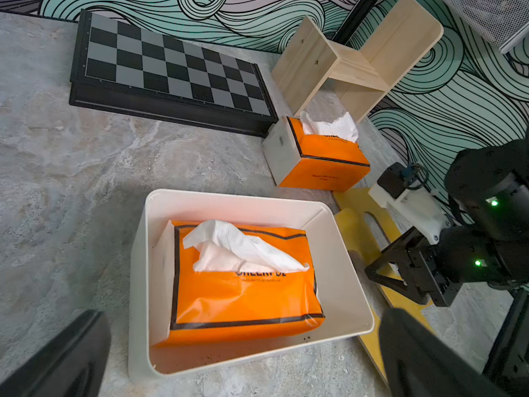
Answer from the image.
Operator: Looking at the image, does the open white tissue box located at 344,255 sit to the right of the end effector? Answer yes or no.
Robot: Yes.
Operator: The orange tissue paper pack located at 238,299 within 0.3 m of the fingers' ends? Answer yes or no.
Robot: Yes.
Operator: Measured only along the gripper's pointing direction, how far away from the fingertips is the open white tissue box located at 344,255?
Robot: Around 0.182 m.
